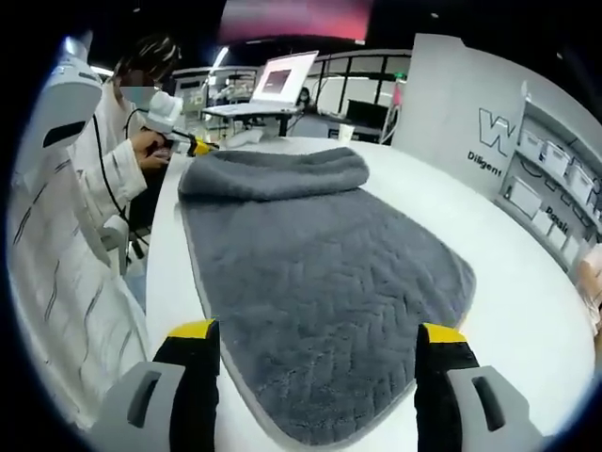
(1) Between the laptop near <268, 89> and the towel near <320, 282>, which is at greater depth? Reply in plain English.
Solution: The more distant is the laptop.
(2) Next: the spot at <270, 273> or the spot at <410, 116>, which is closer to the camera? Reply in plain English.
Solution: The spot at <270, 273> is closer.
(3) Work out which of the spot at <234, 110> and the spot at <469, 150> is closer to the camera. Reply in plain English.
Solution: Looks like the spot at <234, 110>.
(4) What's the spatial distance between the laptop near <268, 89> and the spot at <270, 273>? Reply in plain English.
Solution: Roughly 79.7 centimeters.
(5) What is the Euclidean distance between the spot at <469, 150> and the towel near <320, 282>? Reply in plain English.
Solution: Close to 279.1 centimeters.
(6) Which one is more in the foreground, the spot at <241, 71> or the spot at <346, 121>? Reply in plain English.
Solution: The spot at <346, 121>.
